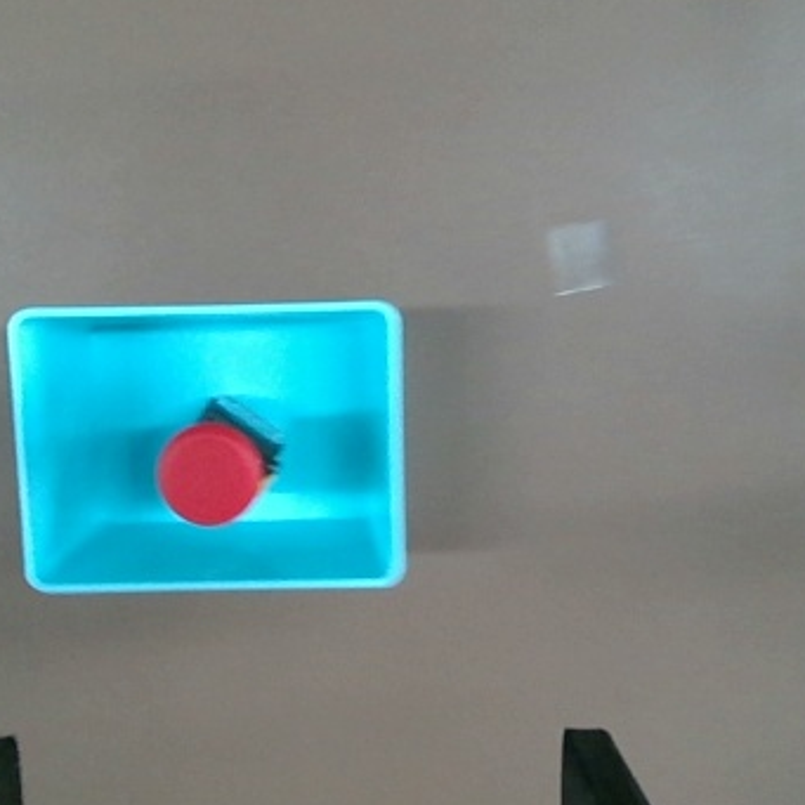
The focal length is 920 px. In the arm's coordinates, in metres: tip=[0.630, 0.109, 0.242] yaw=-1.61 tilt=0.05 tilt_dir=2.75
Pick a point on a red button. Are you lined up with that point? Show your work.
Red button: pixel (211, 475)
Spot straight below the gripper: (342, 470)
Error right in the image: about -0.045 m
Error up in the image: about 0.015 m
Image right, in the arm's axes = (cos(yaw), sin(yaw)) = (cos(-1.61), sin(-1.61)) = (-0.039, -0.999)
Image up, in the arm's axes = (-sin(yaw), cos(yaw)) = (0.999, -0.039)
Move = error right * image right + error up * image up = -0.045 * (-0.039, -0.999) + 0.015 * (0.999, -0.039) = (0.017, 0.044) m
New position = tip + move = (0.630, 0.109) + (0.017, 0.044) = (0.647, 0.153) m
Distance to move = sqrt(0.017^2 + 0.044^2) = 0.047 m
Lined up (within 0.02 m)? 0.047 >= 0.02, so no
